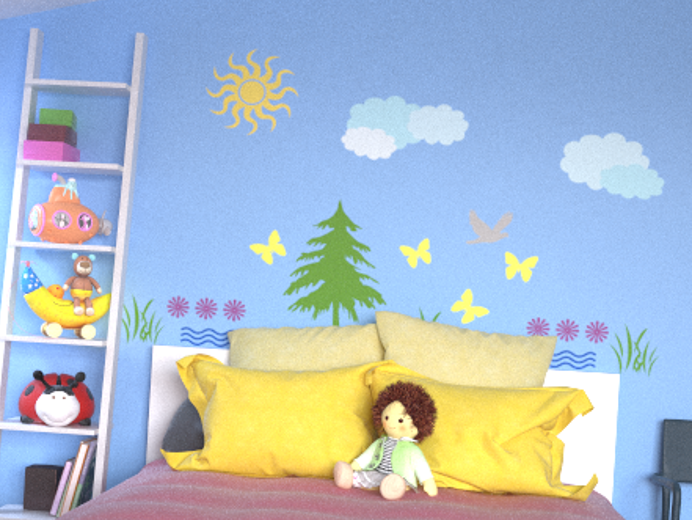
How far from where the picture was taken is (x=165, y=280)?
473 centimetres

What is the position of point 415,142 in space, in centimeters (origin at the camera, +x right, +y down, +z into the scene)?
(23, -39, 470)

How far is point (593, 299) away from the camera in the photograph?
4641mm

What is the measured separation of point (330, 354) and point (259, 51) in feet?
3.61

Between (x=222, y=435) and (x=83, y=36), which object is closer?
(x=222, y=435)

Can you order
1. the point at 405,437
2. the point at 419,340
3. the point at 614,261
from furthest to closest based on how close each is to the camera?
the point at 614,261, the point at 419,340, the point at 405,437

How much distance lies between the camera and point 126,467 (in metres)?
4.71

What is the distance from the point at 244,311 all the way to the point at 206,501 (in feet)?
4.29

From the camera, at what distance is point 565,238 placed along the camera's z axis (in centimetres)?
466

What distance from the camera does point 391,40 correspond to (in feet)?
15.5

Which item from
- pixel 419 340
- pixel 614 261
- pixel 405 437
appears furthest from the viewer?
pixel 614 261

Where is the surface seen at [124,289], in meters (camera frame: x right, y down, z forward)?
(-0.76, 0.10, 4.74)

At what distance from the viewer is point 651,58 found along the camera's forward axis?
4661 mm

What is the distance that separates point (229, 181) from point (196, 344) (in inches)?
22.3

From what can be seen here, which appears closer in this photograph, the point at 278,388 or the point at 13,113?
the point at 278,388

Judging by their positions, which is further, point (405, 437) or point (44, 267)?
point (44, 267)

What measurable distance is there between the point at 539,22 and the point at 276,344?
1.39 metres

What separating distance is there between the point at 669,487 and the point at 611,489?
329 mm

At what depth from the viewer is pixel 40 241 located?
4759 mm

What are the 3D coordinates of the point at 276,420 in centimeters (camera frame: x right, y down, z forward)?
(-20, 46, 399)

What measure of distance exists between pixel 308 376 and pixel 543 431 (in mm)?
712

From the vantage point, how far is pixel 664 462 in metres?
4.51

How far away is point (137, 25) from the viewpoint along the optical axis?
4768mm
